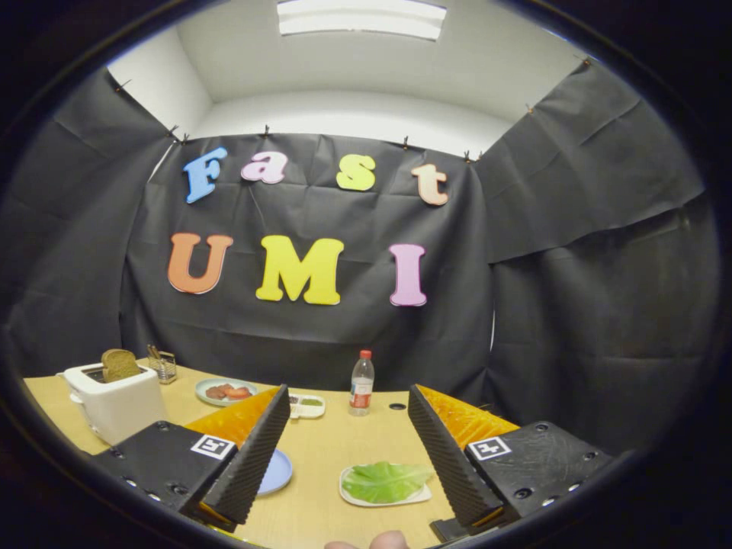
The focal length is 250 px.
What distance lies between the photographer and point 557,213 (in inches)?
26.03

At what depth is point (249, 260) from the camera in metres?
0.973

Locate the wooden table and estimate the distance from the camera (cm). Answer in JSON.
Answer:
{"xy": [330, 447], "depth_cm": 40.3}

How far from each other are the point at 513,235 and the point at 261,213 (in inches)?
44.65

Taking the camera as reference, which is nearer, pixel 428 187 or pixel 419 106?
pixel 428 187

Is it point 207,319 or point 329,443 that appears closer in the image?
point 329,443

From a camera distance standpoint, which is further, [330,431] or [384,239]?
[384,239]

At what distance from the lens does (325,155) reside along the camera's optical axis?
1.105 metres

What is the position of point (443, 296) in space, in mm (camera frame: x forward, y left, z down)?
(1059, -346, 110)

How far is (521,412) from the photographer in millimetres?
653

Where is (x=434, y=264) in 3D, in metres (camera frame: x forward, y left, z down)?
(1.068, -0.304, -0.053)

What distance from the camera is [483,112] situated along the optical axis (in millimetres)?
1578

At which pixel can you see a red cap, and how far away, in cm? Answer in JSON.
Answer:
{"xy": [365, 354], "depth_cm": 62.9}

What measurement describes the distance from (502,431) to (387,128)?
1.666m

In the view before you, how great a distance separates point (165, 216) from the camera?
87.5 centimetres

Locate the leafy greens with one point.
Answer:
(386, 480)

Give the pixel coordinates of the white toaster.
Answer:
(114, 399)

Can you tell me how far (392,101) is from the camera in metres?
1.476

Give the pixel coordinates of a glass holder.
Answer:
[163, 366]

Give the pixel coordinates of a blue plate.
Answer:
[276,472]

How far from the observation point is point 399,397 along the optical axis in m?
0.718

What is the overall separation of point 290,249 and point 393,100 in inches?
65.72

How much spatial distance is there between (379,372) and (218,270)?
85.9 centimetres
